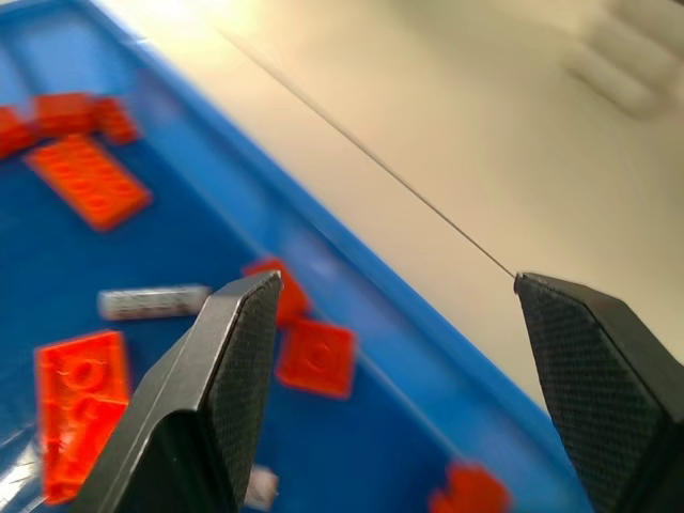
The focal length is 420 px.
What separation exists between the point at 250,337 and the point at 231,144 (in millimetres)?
132

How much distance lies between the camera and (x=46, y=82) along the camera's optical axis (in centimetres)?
23.7

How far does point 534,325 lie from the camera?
0.092 metres

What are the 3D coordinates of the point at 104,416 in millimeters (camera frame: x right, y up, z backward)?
(-87, -60, -157)

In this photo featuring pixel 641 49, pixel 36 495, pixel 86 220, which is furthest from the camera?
pixel 641 49

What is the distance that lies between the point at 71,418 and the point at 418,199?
20.8 cm

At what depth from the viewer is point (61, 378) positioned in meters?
0.164

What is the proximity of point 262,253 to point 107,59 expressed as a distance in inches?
5.47

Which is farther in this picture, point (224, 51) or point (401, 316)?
point (224, 51)

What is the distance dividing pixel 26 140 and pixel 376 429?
23.8 cm

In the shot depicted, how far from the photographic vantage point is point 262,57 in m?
0.315

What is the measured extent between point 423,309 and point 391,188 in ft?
0.392

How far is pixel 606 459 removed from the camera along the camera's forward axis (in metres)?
0.066

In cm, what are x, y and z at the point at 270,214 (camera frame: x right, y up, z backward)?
(-3.0, 1.9, -19.5)

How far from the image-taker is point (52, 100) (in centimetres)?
23.7

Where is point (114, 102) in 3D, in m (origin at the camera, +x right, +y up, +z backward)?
(-0.129, 0.090, -0.243)

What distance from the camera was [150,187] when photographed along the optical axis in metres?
0.232

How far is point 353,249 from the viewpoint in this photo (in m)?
0.170

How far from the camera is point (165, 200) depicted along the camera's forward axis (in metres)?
0.229

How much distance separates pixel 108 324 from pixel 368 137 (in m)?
0.192

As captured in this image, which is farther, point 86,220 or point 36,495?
point 86,220

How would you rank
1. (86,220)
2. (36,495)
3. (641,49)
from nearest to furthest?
(36,495) → (86,220) → (641,49)

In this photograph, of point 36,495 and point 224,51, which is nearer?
point 36,495
